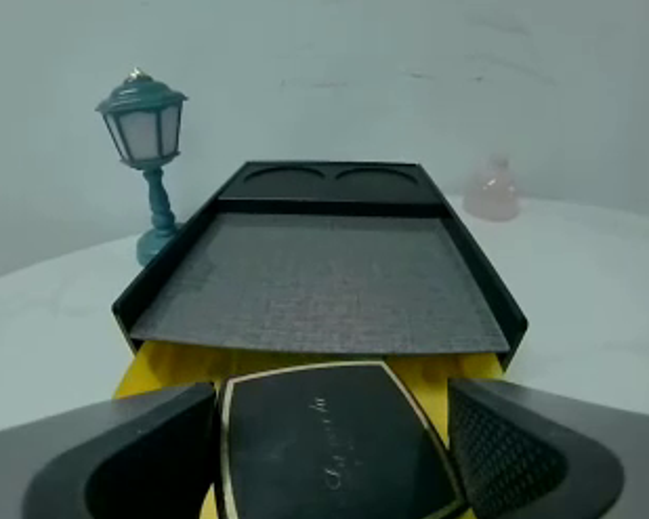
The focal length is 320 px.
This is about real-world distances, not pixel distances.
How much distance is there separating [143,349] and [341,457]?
0.424 ft

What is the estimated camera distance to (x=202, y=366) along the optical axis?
19.8 centimetres

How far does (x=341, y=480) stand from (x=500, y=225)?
0.396 meters

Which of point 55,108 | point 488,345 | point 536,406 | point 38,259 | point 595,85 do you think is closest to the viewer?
point 536,406

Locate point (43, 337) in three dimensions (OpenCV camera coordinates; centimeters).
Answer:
(-23.8, 7.1, 21.7)

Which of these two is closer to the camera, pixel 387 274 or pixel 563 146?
pixel 387 274

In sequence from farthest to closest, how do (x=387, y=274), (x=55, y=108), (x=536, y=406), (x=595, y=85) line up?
(x=595, y=85), (x=55, y=108), (x=387, y=274), (x=536, y=406)

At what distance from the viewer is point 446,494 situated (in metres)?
0.079

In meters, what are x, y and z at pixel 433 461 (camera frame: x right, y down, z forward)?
(0.033, 0.062, 0.087)

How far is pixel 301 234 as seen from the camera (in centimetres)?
23.8

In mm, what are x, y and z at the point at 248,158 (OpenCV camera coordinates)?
(-97, -128, 384)

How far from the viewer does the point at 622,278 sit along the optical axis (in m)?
0.279

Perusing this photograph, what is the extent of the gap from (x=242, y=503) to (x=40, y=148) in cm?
45.0

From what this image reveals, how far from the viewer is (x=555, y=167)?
0.518 meters

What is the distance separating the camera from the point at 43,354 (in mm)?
204

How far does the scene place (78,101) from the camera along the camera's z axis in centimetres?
29.1

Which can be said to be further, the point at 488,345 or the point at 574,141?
the point at 574,141

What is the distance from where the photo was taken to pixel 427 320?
0.539ft

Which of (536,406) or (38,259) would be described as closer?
(536,406)

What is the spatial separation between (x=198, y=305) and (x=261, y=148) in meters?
0.267

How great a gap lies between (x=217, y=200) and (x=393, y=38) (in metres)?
0.305

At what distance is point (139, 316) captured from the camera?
0.160 meters

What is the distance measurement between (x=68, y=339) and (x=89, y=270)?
10.8 centimetres
